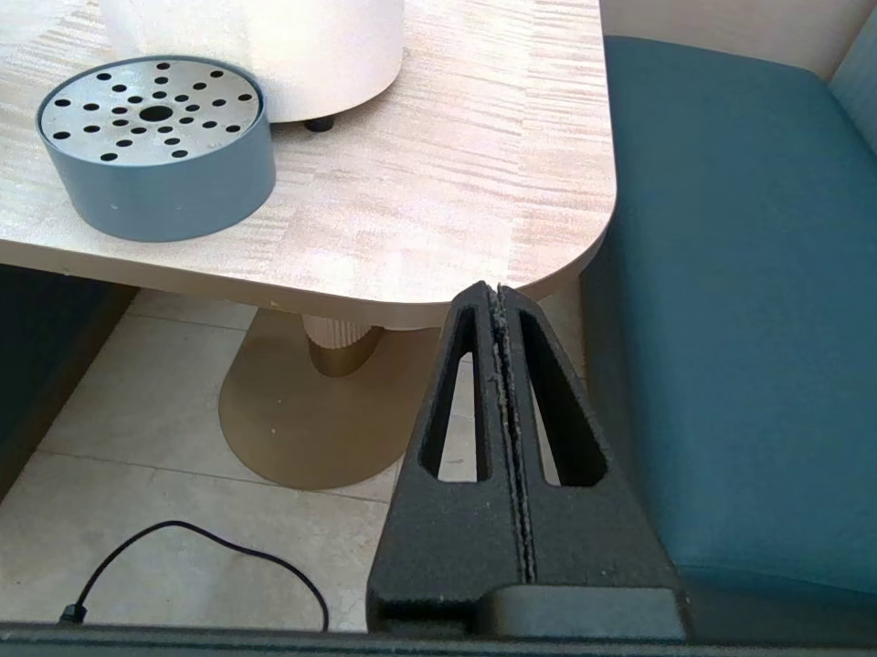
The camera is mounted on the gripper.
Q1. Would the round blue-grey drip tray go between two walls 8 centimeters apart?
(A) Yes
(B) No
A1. B

